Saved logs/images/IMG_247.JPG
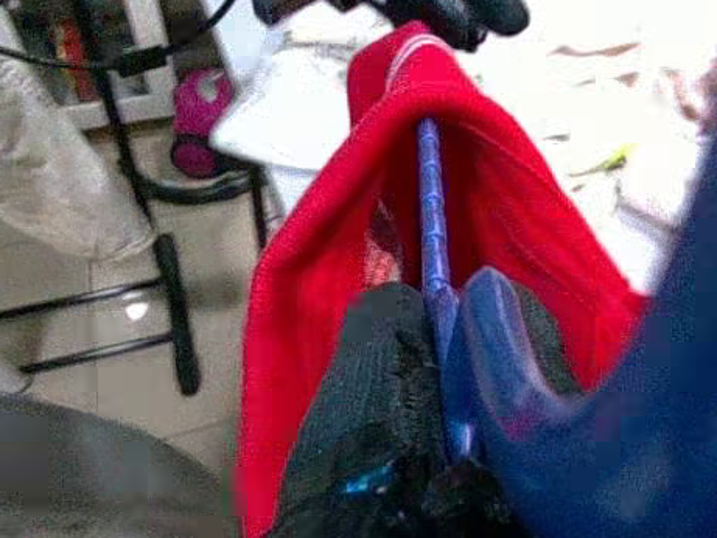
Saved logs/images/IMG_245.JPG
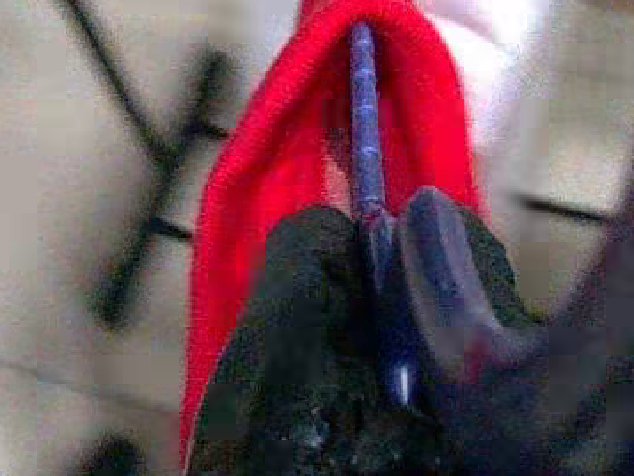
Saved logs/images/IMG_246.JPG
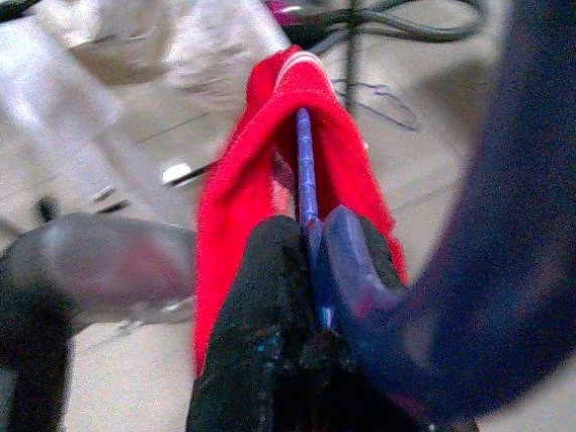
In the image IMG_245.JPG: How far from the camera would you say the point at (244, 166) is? 12.2 cm
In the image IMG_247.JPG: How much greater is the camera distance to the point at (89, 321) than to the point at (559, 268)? 106.2 cm
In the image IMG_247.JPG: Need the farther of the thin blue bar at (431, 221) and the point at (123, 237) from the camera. the point at (123, 237)
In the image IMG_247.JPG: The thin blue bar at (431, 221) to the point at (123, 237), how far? 80.1 cm
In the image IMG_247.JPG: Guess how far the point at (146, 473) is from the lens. 48.2 cm
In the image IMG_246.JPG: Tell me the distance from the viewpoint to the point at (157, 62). 61.4 cm
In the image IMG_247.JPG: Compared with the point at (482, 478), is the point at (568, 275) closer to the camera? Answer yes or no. no
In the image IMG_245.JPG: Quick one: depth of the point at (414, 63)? 12.6 cm
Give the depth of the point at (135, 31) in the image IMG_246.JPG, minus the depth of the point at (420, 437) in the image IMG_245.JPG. 51.1 cm
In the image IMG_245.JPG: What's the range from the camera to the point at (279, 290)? 7.1 cm
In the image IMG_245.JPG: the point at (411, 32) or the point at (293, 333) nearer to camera the point at (293, 333)
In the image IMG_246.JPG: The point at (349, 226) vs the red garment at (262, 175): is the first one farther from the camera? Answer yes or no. no
